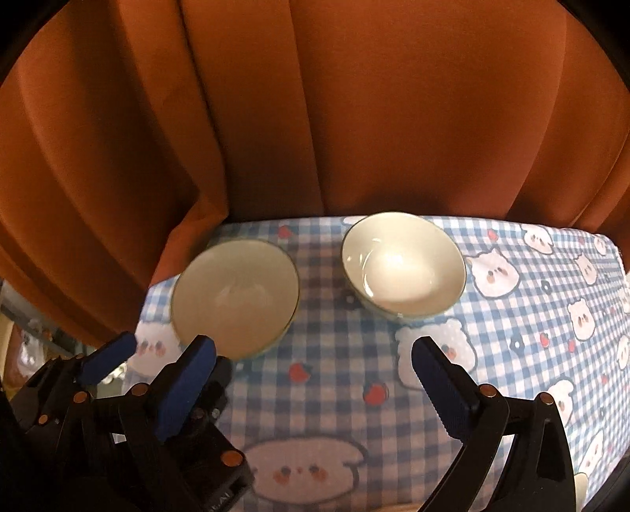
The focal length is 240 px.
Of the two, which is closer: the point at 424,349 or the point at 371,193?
the point at 424,349

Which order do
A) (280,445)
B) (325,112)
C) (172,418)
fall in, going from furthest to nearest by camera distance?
(325,112) > (280,445) > (172,418)

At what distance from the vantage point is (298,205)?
1.071 feet

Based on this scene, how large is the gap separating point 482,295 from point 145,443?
0.347 meters

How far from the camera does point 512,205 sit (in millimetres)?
312

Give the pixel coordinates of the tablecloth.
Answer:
[531,315]

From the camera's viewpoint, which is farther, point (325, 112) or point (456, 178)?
point (456, 178)

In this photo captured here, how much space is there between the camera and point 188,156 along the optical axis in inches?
8.05

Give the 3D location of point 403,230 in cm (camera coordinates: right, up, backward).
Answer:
(9.9, 4.4, -25.0)

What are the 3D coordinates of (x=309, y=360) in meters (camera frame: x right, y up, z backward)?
(-0.004, -0.092, -0.233)

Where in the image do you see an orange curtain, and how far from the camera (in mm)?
(354, 117), 219 mm

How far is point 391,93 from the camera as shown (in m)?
0.190

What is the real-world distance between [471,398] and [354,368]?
0.174m

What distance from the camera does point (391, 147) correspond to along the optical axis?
25.0 centimetres

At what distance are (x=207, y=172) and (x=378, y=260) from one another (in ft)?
0.687

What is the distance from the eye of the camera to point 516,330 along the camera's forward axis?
0.225 meters

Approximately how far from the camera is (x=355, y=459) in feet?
0.562

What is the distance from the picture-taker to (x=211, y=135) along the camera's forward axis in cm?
20.1

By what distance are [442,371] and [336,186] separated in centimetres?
27.3
